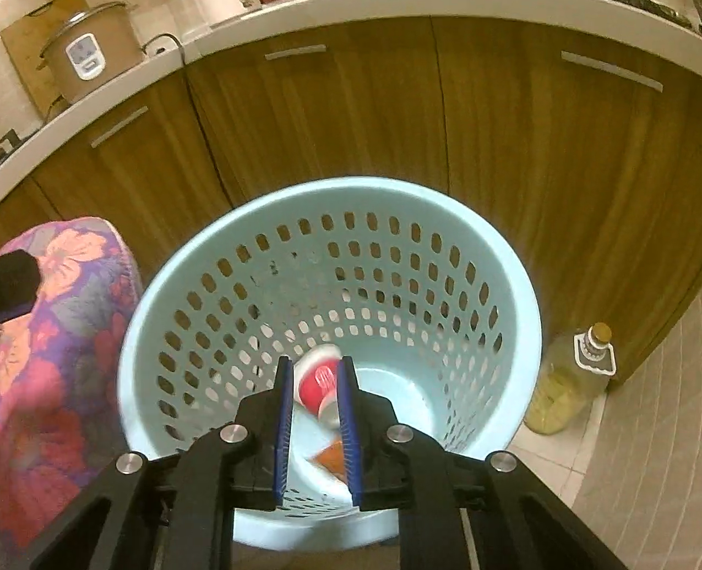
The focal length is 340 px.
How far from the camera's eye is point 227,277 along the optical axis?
0.959 ft

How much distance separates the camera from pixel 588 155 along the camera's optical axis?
0.362 meters

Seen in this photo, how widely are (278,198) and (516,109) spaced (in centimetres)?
35.3

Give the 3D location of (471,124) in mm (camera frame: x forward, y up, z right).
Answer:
(443, 238, 185)

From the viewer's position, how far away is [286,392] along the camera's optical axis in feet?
0.320

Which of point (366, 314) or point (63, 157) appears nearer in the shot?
point (366, 314)

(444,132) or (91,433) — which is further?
(444,132)

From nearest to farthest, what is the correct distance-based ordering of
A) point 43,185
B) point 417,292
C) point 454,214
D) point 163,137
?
point 454,214
point 417,292
point 43,185
point 163,137

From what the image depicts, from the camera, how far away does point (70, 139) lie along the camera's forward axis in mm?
419

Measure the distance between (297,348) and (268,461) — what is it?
0.319 meters

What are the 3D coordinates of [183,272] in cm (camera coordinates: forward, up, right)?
(25.4, 1.1, -13.6)

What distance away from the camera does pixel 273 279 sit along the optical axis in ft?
1.069

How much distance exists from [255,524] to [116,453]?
10.8 centimetres

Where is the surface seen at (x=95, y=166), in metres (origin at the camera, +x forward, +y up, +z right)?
(0.489, 0.234, -0.487)

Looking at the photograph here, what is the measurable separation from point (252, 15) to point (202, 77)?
200 mm

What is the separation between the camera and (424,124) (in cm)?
48.9

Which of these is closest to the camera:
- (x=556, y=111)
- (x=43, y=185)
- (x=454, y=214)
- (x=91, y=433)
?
(x=91, y=433)

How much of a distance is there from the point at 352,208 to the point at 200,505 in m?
0.264

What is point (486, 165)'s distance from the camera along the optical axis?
482 mm

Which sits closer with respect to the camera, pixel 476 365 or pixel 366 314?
pixel 476 365

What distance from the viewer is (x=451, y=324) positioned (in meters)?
0.287

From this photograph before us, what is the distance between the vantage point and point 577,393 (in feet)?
1.711

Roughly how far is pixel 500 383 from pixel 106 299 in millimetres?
257
